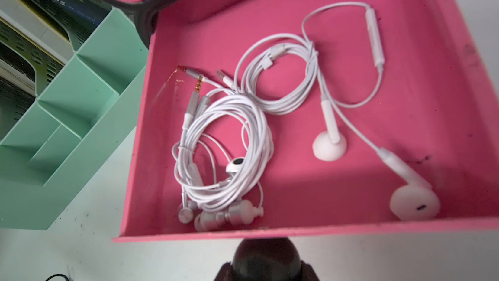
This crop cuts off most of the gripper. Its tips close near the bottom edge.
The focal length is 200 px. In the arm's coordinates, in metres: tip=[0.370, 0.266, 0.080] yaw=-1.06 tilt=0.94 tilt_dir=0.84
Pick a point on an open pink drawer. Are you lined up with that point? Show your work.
Open pink drawer: at (460, 82)
Spot straight below the gripper: (263, 274)
Error right in the picture ≈ 0.087 m
Error up in the picture ≈ 0.065 m
Picture right, in the arm's axes = (cos(yaw), sin(yaw)) = (cos(-1.06), sin(-1.06)) = (0.489, -0.872)
Picture up, in the arm's axes = (-sin(yaw), cos(yaw)) = (0.872, 0.489)
Move = error right × picture right + error up × picture up = 0.087 × (0.489, -0.872) + 0.065 × (0.872, 0.489) = (0.099, -0.044) m
New position = tip + move = (0.370, 0.266) + (0.099, -0.044) = (0.469, 0.222) m
Length of the move = √(0.099² + (-0.044)²) = 0.108 m
Lined up (within 0.02 m)? 0.108 ≥ 0.02, so no
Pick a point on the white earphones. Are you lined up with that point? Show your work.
White earphones: at (227, 147)
Spot straight below the gripper: (263, 274)
Error right in the picture ≈ -0.030 m
Error up in the picture ≈ 0.071 m
Picture right, in the arm's axes = (cos(yaw), sin(yaw)) = (cos(-1.06), sin(-1.06)) = (0.489, -0.872)
Picture up, in the arm's axes = (-sin(yaw), cos(yaw)) = (0.872, 0.489)
Move = error right × picture right + error up × picture up = -0.030 × (0.489, -0.872) + 0.071 × (0.872, 0.489) = (0.047, 0.061) m
New position = tip + move = (0.370, 0.266) + (0.047, 0.061) = (0.417, 0.327) m
Length of the move = √(0.047² + 0.061²) = 0.077 m
Lined up (within 0.02 m)? 0.077 ≥ 0.02, so no
